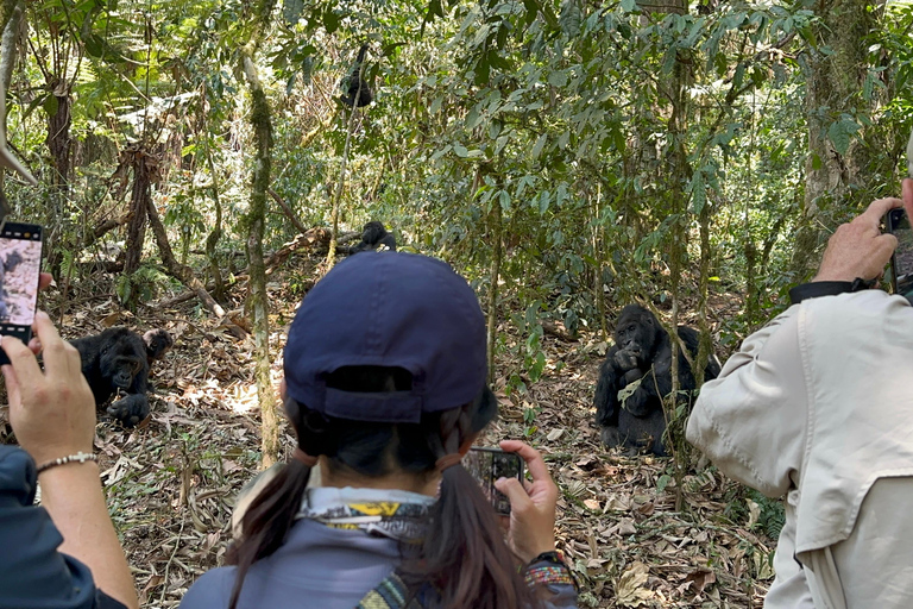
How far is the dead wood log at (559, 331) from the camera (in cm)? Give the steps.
Edge pixels: (540, 324), (577, 339)
Actual span ~ 40.3 cm
Apparent span = sqrt((577 - 540)**2 + (339 - 324)**2) = 40 px
Focal length ~ 820 px
Depth = focal length * actual span / apparent span = 820 * 40.3 / 40 = 826.1 cm
